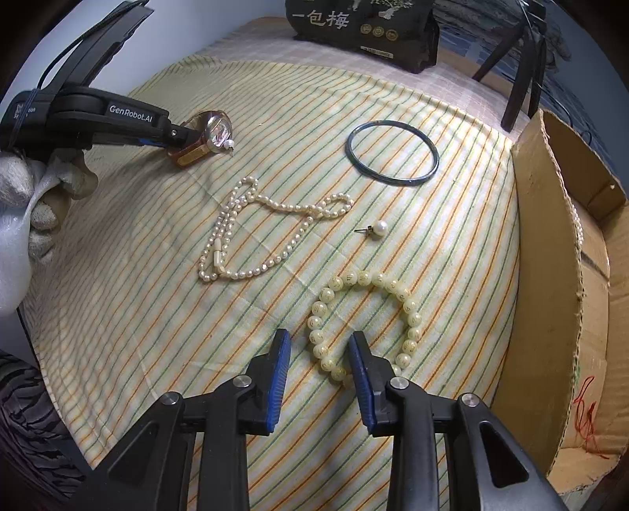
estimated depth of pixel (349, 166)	15cm.
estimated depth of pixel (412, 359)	11cm.
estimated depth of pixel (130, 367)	12cm.
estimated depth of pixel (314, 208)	14cm.
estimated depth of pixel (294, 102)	18cm.
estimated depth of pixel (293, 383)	11cm.
